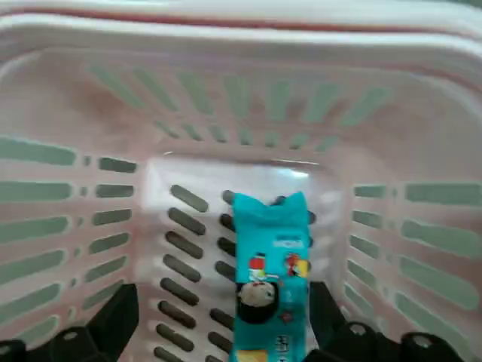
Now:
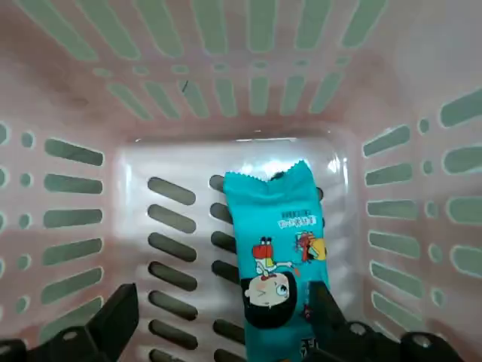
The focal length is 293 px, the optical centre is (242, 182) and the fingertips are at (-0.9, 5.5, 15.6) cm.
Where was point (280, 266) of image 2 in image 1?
[269, 277]
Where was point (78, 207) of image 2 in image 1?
[115, 208]
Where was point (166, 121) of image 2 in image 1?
[192, 142]
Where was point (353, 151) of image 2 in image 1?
[346, 188]
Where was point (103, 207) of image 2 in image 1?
[133, 207]
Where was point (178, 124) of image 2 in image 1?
[201, 144]
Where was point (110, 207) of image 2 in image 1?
[138, 207]
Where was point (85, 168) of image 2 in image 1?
[123, 177]
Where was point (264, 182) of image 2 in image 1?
[266, 207]
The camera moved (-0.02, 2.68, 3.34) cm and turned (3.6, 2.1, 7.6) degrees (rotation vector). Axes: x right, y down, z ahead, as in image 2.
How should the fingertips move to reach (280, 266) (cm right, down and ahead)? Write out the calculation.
Match in image 1: (269, 277)
Lens distortion: small
With the camera's turn undone = (269, 277) rotated by (-3.6, -2.1, -7.6) degrees = (272, 294)
Parallax in y = 294 − 266 = 28 px
Pixels from centre = 294 − 182 = 112 px
Depth = (focal length × move down − pixels from centre × move ahead) / parallax = (293 × 2.68 − 112 × 3.34) / 28 = (785.24 − 374.08) / 28 = 411.16 / 28 = 14.7 cm
Right of the camera = (x − centre x) × depth / focal length = (280 − 242) × 14.7 / 293 = 1.9 cm
Down from the camera = (y − centre y) × depth / focal length = (266 − 182) × 14.7 / 293 = 4.2 cm
Offset = (right, down, depth) − fingertips = (1.9, 4.2, 14.7) − (-0.9, 5.5, 15.6) = (2.8, -1.3, -0.9) cm
Between the fingers? maybe
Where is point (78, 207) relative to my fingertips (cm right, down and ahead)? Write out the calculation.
Match in image 1: (115, 208)
Lens distortion: small
With the camera's turn undone = (115, 208) rotated by (-3.6, -2.1, -7.6) degrees = (107, 245)
Parallax in y = 245 − 207 = 38 px
Pixels from centre = 245 − 182 = 63 px
Depth = (focal length × move down − pixels from centre × move ahead) / parallax = (293 × 2.68 − 63 × 3.34) / 38 = (785.24 − 210.42) / 38 = 574.82 / 38 = 15.1 cm
Right of the camera = (x − centre x) × depth / focal length = (78 − 242) × 15.1 / 293 = -8.5 cm
Down from the camera = (y − centre y) × depth / focal length = (207 − 182) × 15.1 / 293 = 1.3 cm
Offset = (right, down, depth) − fingertips = (-8.5, 1.3, 15.1) − (-0.9, 5.5, 15.6) = (-7.6, -4.2, -0.5) cm
Between the fingers? no
